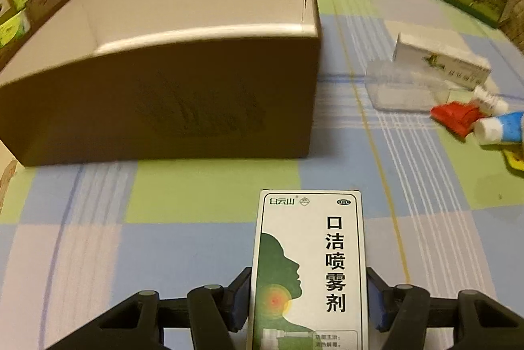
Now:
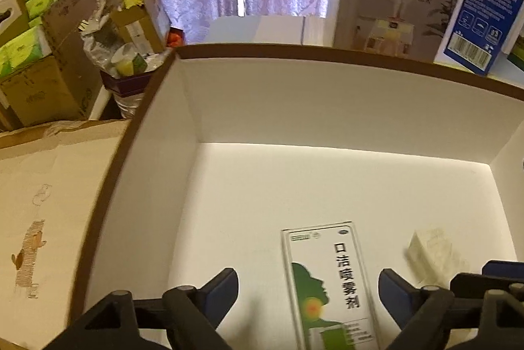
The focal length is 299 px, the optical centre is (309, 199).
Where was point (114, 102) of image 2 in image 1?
hidden
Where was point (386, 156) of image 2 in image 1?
[205, 29]
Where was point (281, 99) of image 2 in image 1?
[130, 3]
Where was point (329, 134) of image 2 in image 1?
[163, 20]
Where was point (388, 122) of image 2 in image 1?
[195, 2]
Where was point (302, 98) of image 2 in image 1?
out of view
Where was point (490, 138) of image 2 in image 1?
out of view
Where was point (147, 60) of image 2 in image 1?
hidden
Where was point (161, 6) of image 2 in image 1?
out of view
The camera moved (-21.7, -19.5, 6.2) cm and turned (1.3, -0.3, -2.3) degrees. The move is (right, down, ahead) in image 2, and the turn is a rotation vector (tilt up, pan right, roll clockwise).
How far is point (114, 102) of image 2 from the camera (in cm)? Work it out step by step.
Match in image 1: hidden, so can't triangulate
Depth by eye ≈ 82.7 cm
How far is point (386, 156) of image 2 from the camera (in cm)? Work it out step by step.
Match in image 1: (205, 29)
Lens distortion: too large to triangulate
Depth by eye ≈ 30.2 cm
